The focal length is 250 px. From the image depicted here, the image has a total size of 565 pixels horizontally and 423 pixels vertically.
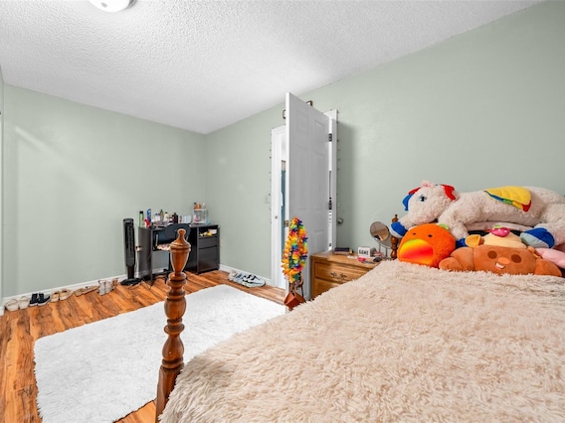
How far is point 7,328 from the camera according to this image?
7.51ft

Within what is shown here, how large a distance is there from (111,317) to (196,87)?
2.65 metres

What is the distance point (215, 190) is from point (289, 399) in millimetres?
4232

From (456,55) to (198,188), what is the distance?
400cm

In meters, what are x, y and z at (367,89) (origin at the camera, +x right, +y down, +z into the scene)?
(0.87, -1.25, 2.57)

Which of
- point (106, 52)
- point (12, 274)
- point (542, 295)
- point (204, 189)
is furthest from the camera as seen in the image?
point (204, 189)

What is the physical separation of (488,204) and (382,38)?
1.57 meters

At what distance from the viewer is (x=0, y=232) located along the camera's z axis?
8.61ft

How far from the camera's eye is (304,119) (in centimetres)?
241

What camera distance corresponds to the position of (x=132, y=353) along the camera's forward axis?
189 centimetres

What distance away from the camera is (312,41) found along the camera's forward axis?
6.96 ft

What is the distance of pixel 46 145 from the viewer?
305cm

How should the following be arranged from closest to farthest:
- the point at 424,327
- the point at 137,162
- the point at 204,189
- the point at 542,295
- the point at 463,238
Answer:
the point at 424,327
the point at 542,295
the point at 463,238
the point at 137,162
the point at 204,189

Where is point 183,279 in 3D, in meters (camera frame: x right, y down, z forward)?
(-0.33, 0.23, 0.82)

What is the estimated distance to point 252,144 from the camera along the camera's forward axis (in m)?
3.81

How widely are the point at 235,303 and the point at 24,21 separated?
9.98 feet

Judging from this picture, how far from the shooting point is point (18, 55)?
90.2 inches

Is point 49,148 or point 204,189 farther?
point 204,189

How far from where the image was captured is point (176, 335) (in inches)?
31.3

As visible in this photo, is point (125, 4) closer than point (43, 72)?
Yes

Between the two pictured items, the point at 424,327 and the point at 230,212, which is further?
the point at 230,212

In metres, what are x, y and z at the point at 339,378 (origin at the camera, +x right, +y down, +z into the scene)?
(0.14, 0.41, 0.61)

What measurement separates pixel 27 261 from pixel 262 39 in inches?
143
